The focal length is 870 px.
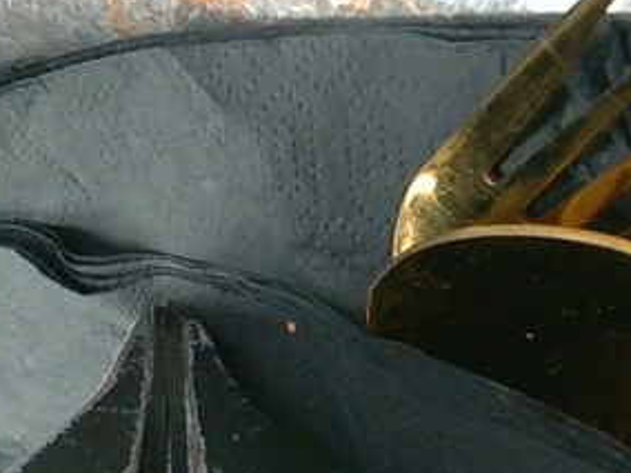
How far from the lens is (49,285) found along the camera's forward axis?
152 millimetres

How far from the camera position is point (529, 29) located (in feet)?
0.310

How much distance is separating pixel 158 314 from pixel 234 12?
2.02 inches

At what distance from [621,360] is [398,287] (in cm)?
2.5

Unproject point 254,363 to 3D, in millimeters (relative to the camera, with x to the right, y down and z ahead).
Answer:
(-10, 19, 133)

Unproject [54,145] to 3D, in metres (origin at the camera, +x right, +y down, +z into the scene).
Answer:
(-0.045, -0.016, 0.146)

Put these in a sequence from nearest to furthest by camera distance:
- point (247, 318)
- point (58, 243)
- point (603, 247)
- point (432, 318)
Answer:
point (603, 247), point (432, 318), point (247, 318), point (58, 243)

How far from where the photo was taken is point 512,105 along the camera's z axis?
9.3cm

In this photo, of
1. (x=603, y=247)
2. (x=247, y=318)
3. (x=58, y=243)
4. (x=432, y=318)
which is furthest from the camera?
(x=58, y=243)

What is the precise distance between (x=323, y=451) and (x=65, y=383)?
0.066 m

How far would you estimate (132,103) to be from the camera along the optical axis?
0.435 ft

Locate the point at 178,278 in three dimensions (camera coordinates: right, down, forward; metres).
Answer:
(-0.022, 0.007, 0.138)

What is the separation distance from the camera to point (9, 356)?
0.562 ft

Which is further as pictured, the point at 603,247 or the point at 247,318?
the point at 247,318

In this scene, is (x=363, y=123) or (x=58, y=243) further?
(x=58, y=243)

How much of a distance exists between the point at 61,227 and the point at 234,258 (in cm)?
4.0

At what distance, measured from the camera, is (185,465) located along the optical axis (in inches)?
3.43

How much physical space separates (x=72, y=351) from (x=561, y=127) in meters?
0.105

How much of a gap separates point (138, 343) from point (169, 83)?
0.039 m

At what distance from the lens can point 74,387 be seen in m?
0.168

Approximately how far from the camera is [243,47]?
0.386 ft

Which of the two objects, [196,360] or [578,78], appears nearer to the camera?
[578,78]

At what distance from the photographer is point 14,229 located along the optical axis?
0.510ft
